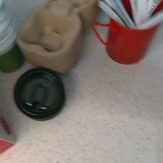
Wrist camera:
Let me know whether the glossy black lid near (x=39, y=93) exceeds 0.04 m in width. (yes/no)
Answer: Yes
